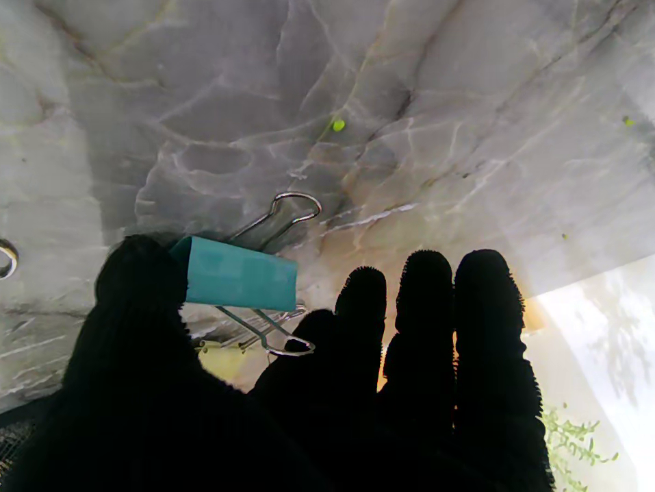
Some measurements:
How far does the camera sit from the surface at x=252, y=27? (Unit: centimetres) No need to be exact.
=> Roughly 7 centimetres.
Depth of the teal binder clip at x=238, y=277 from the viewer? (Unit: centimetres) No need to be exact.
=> That's 13 centimetres.
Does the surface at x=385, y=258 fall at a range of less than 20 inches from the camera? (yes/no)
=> Yes.
